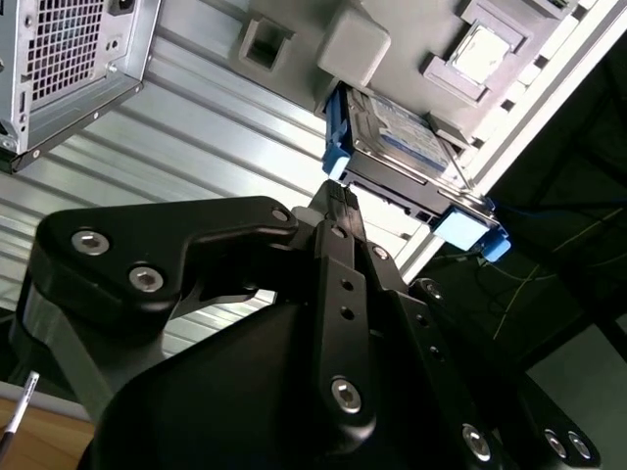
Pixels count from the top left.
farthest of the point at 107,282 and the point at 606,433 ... the point at 606,433
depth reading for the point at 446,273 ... 149.7cm
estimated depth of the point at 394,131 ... 25.6cm
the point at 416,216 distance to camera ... 22.5cm
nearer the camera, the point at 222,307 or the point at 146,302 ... the point at 146,302
